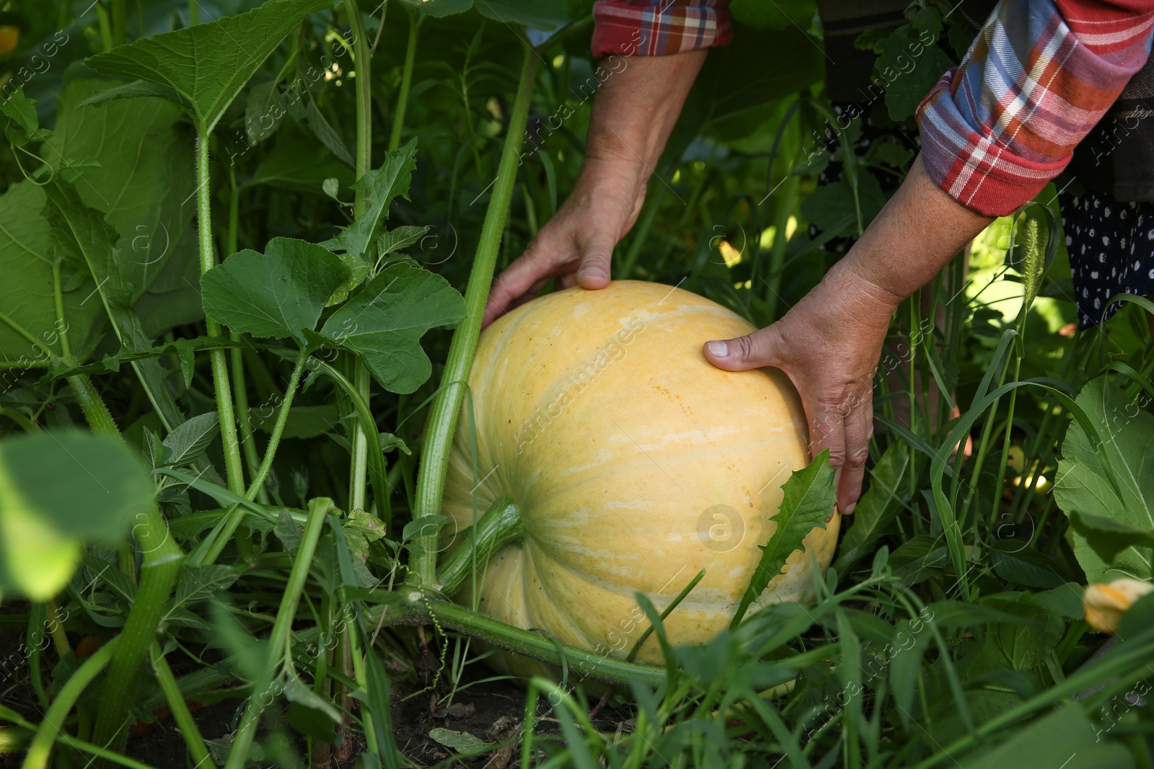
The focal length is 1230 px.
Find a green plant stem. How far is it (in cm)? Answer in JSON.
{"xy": [465, 334], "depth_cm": 95.0}
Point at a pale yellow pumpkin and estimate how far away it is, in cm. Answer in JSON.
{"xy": [627, 467], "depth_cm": 87.1}
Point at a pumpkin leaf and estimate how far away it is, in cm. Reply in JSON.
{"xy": [132, 174], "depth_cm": 99.0}
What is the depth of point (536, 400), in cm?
91.4
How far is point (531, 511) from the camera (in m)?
0.912
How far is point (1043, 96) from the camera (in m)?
0.788
